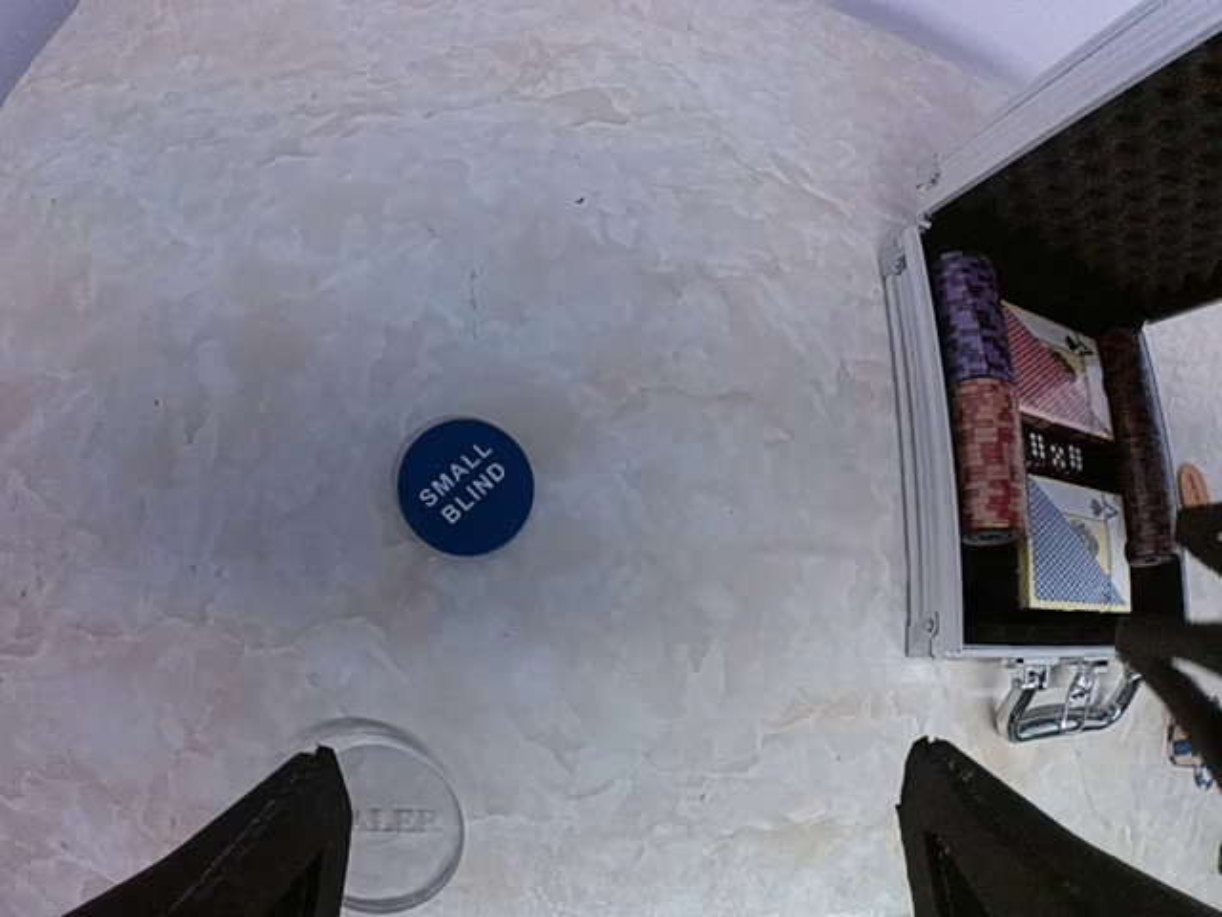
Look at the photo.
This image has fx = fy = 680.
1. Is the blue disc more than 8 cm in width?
No.
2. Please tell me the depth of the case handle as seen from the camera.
25.4 cm.
